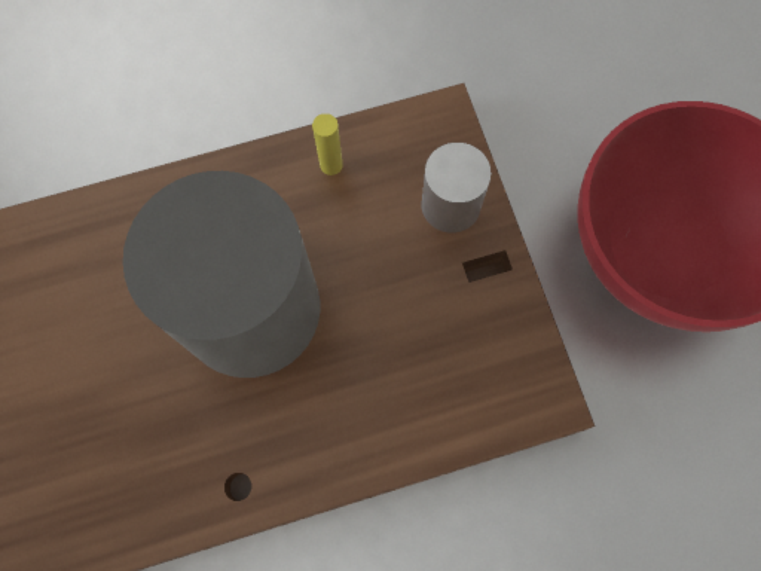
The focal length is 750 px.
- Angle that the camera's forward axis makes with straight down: 17°
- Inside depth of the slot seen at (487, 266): 14 mm
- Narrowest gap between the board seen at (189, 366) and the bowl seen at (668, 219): 19 mm
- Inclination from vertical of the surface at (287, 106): 90°
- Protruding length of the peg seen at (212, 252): 63 mm
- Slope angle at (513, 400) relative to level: 0°
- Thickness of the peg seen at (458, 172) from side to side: 23 mm
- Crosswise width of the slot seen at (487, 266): 8 mm
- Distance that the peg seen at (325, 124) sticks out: 32 mm
